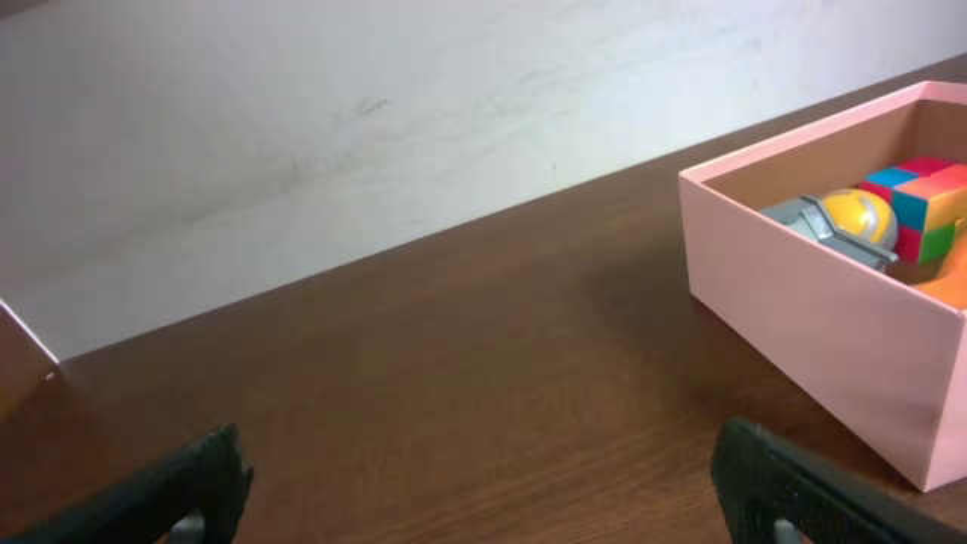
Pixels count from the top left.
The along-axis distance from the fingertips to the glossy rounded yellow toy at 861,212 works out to 0.23 m.
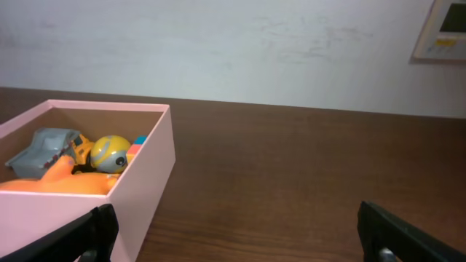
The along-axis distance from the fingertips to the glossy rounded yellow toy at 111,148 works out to 0.22 m.
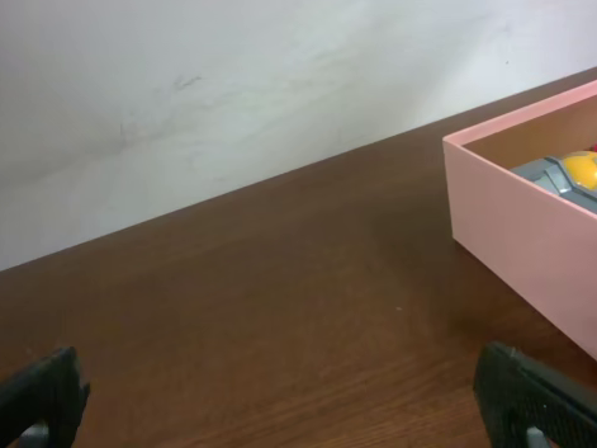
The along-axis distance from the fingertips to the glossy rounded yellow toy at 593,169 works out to 0.23 m.
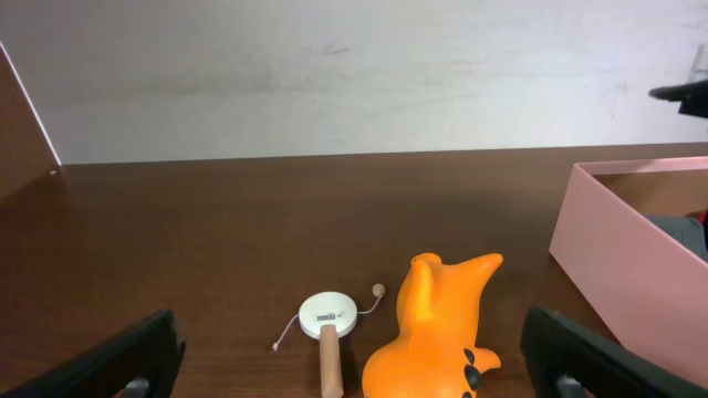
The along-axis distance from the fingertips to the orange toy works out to 0.07 m.
